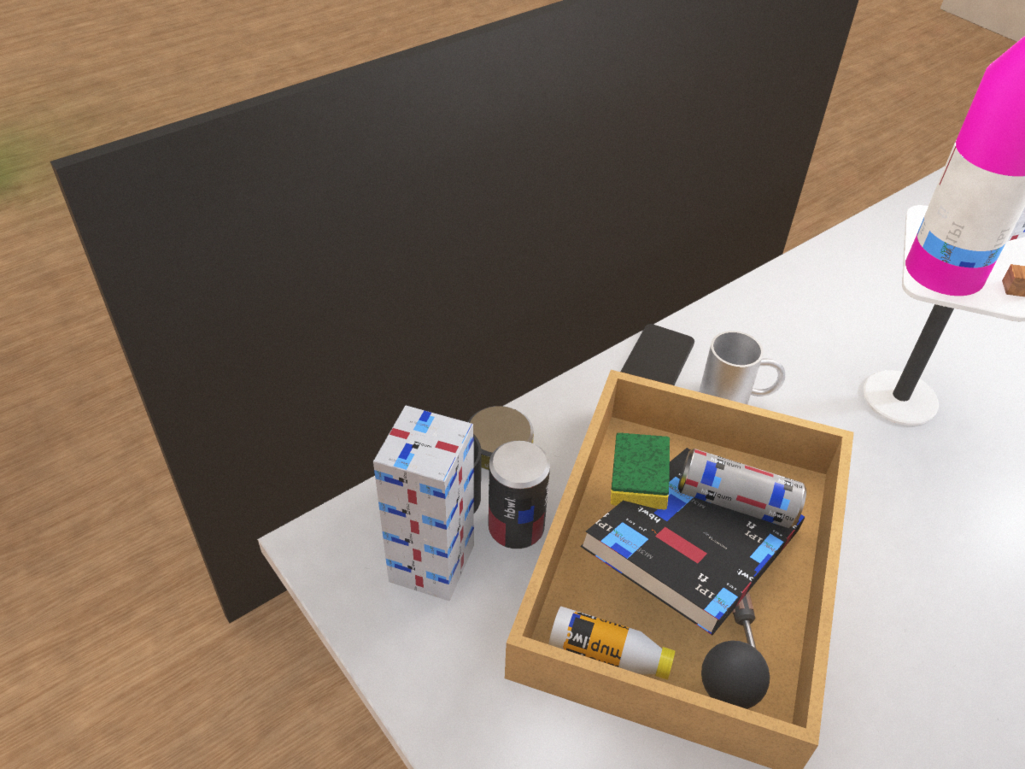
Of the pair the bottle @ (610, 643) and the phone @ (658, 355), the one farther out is the phone.
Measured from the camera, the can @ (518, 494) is 98.5 cm away.
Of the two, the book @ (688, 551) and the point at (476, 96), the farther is the point at (476, 96).
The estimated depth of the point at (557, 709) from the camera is 93.3 cm.
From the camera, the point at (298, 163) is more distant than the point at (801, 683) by 28.9 cm.
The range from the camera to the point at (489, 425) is 114.7 cm.
